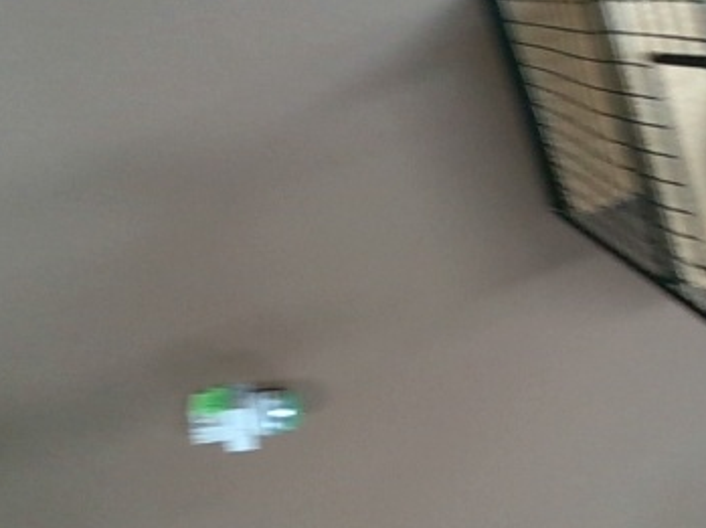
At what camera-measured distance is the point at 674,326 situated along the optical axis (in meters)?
0.54

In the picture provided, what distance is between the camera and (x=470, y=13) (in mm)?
459

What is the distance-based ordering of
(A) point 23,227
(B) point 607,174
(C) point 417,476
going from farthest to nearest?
(C) point 417,476, (A) point 23,227, (B) point 607,174

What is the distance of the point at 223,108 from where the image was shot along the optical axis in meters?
0.46

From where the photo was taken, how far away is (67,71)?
1.468 ft

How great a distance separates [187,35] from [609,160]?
245 mm

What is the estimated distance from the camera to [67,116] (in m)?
0.46

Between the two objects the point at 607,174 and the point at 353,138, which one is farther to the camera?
the point at 353,138

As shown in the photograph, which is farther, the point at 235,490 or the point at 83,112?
the point at 235,490

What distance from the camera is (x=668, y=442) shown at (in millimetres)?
569

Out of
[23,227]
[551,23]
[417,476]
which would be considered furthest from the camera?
[417,476]

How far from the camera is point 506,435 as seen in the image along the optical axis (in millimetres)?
554

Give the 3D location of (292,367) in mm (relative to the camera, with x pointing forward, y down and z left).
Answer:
(521, 68, 40)

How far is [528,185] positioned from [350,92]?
5.04 inches

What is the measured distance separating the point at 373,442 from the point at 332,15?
0.28 meters

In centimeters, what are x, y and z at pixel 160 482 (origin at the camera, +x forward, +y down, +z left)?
(53.8, 14.9, 13.1)

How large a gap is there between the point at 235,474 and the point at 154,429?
64 millimetres

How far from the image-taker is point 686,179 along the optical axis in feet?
1.11

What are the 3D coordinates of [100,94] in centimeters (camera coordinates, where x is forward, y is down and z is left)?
(45.3, -9.8, 14.5)

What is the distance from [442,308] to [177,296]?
0.561ft

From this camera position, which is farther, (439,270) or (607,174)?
(439,270)

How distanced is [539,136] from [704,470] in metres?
0.30

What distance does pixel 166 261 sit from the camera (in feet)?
1.61
